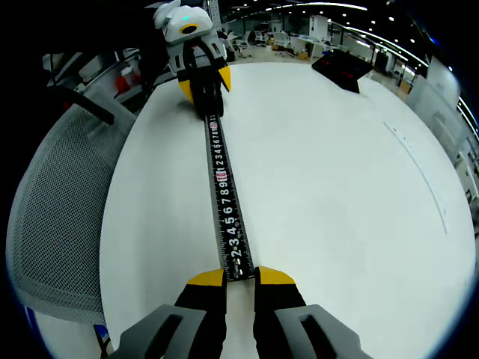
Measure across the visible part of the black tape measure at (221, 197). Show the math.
Physical size ≈ 2.4 cm
Edge pixels: (213, 200), (237, 194)
Apparent size = √((237 − 213)² + (200 − 194)²) = 25 px
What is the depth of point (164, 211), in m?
0.160
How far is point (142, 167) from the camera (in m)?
0.200
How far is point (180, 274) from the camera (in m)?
0.125
